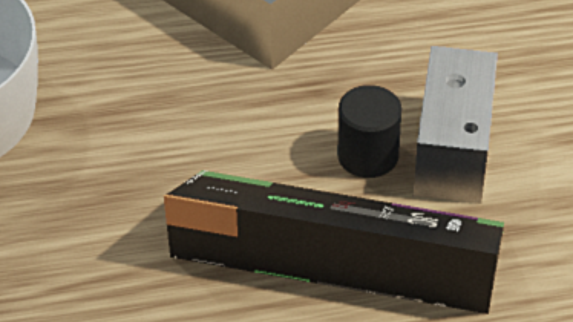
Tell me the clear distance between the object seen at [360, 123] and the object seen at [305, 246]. about 1 centimeter
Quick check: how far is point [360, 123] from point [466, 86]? about 6 centimeters
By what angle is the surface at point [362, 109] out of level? about 0 deg
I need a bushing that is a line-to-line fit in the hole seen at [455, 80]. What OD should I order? about 1 centimeter
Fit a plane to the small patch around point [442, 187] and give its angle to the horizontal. about 90 deg
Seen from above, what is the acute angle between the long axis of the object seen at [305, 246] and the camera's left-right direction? about 14 deg
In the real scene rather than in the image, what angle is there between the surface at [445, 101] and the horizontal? about 0 deg
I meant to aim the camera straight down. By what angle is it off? about 41 deg
